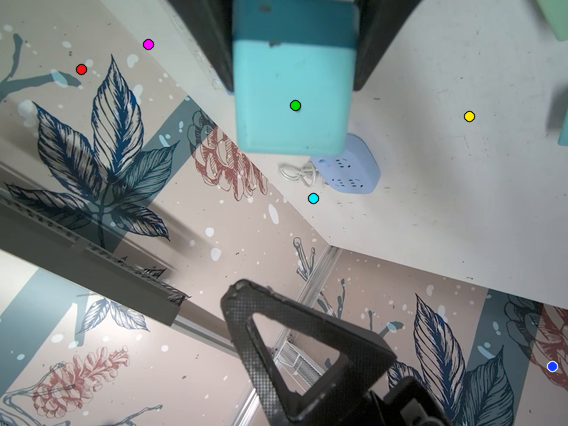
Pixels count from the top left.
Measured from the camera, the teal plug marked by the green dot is 81 mm away.
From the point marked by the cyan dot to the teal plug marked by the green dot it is 531 mm.
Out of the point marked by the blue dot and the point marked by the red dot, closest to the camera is the point marked by the blue dot.
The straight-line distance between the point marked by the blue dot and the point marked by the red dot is 1017 mm.
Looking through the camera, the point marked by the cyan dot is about 607 mm away.
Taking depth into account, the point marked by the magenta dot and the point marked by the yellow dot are 562 mm apart.
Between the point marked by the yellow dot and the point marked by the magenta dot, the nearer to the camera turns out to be the point marked by the yellow dot.
